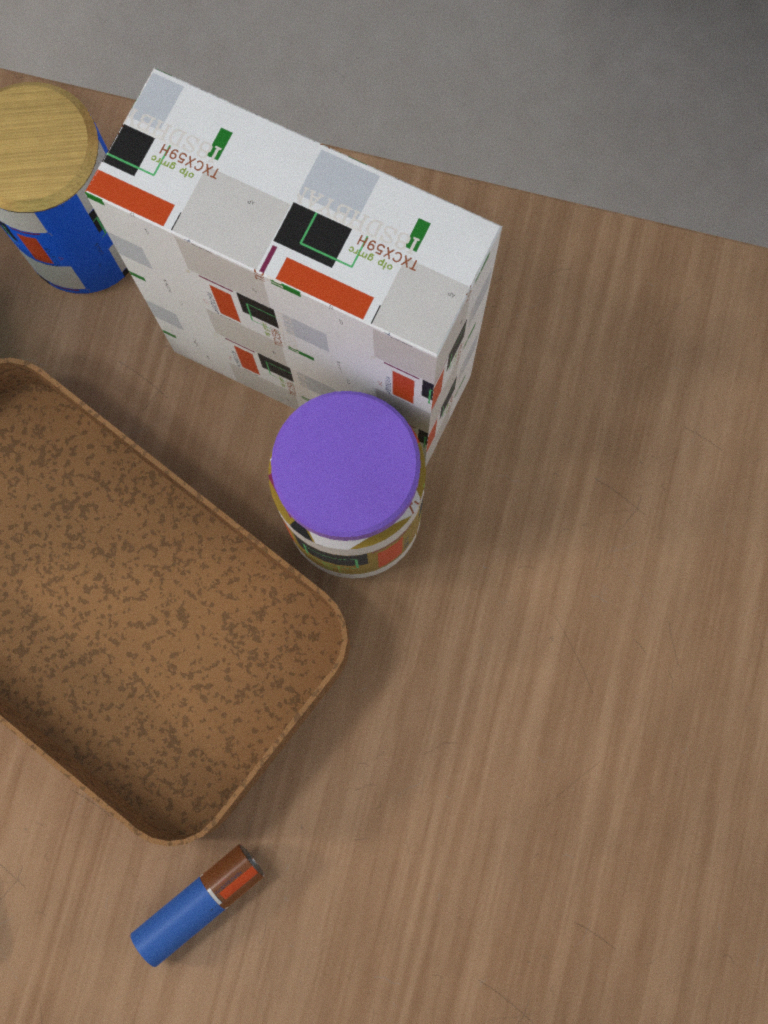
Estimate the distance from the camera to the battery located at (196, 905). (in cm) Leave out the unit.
65.0
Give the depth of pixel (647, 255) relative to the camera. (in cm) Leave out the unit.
72.9
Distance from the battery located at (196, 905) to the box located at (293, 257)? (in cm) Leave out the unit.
33.4
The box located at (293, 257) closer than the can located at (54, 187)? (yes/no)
yes
